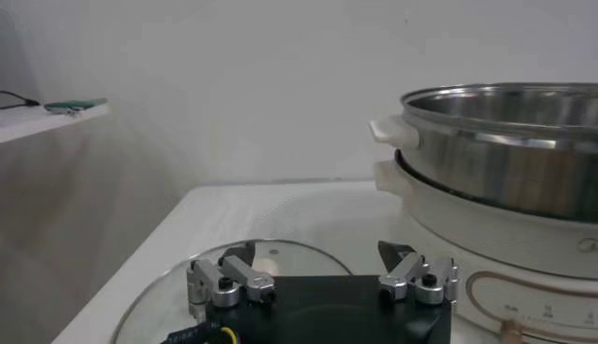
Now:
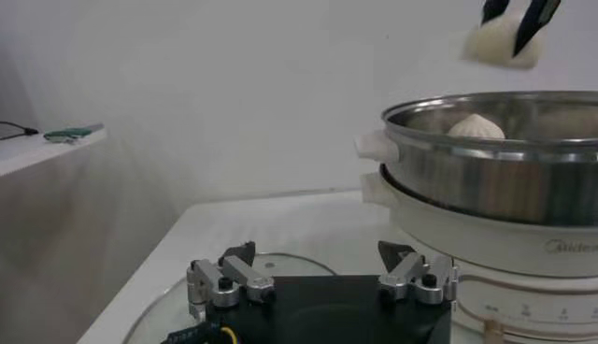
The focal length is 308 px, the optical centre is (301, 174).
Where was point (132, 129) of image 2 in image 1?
[136, 106]
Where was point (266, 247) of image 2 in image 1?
[271, 233]
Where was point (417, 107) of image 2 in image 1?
[437, 95]
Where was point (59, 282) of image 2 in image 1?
[57, 259]
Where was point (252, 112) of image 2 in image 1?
[261, 94]
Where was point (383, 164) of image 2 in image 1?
[399, 152]
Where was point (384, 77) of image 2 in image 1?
[400, 64]
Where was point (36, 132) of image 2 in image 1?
[37, 104]
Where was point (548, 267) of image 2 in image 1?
[577, 267]
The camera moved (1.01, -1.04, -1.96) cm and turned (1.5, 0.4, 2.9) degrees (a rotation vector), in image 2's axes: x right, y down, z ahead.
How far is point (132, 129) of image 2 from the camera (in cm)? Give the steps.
In image 1: (136, 106)
Lens distortion: small
Corrected for the turn = (136, 106) rotated by (-1.5, -0.4, -2.9) degrees = (131, 123)
Parallax in y = 123 - 129 = -6 px, too small to triangulate
Depth ≈ 68.4 cm
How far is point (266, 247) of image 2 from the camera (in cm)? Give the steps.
In image 1: (271, 233)
Lens distortion: small
Corrected for the turn = (271, 233) rotated by (-1.5, -0.4, -2.9) degrees = (272, 243)
Parallax in x = 272 - 266 = 6 px, too small to triangulate
Depth ≈ 53.2 cm
